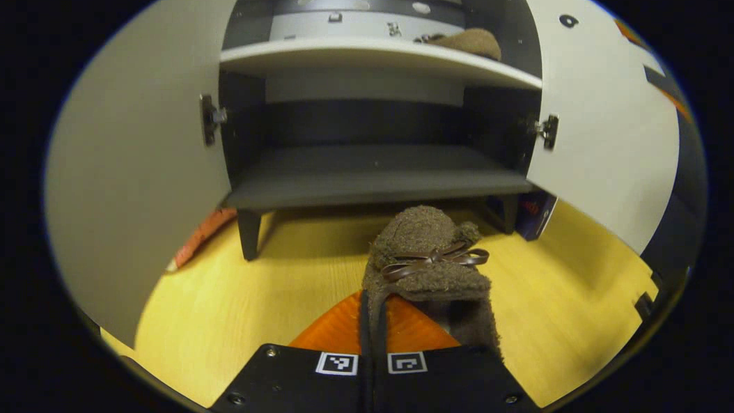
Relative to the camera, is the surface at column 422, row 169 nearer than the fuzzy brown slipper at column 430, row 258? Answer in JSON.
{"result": false}
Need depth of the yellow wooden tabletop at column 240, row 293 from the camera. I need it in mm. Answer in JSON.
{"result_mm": 244}
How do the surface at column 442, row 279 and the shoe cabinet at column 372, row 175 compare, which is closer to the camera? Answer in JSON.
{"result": "surface at column 442, row 279"}
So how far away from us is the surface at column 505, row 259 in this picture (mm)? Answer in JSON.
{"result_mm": 313}
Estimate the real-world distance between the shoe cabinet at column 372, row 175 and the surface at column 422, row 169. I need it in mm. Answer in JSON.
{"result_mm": 80}
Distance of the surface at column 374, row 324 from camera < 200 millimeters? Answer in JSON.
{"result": true}
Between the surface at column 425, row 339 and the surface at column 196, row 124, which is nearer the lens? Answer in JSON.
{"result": "surface at column 425, row 339"}
